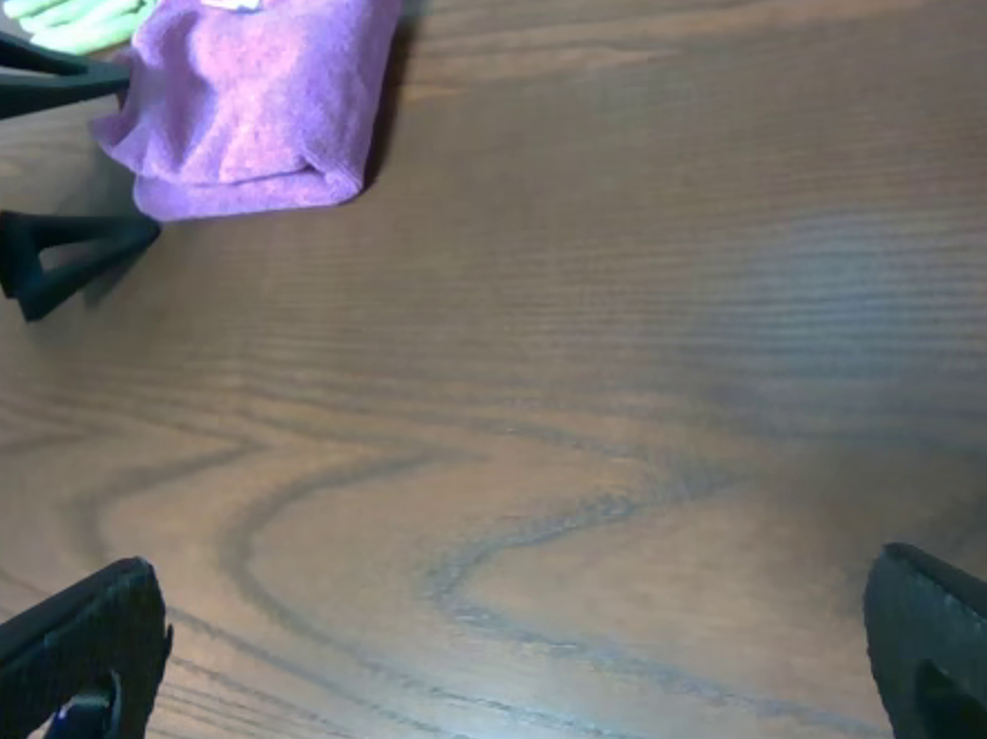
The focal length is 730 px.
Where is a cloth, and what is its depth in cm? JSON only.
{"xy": [240, 130], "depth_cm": 33.8}
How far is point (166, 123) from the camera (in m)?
0.352
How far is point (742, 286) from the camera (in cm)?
24.9
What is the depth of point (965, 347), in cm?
21.4
